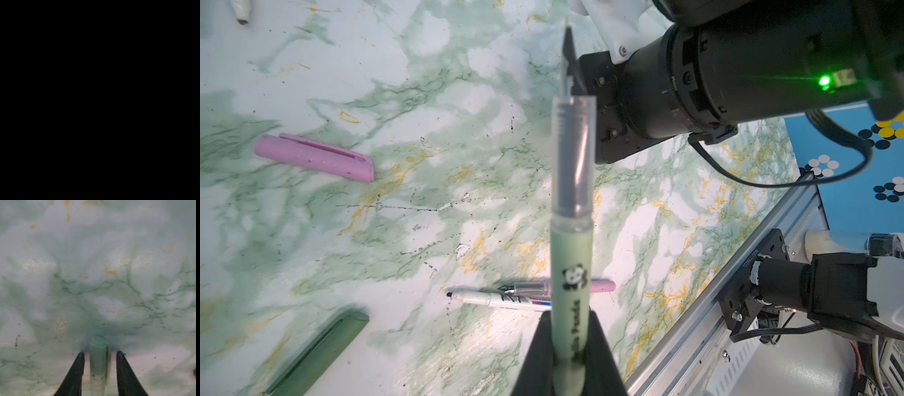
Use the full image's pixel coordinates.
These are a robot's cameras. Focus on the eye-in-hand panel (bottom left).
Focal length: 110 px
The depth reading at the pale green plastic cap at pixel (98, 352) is 0.085 metres.
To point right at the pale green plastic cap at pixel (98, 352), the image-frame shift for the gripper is up.
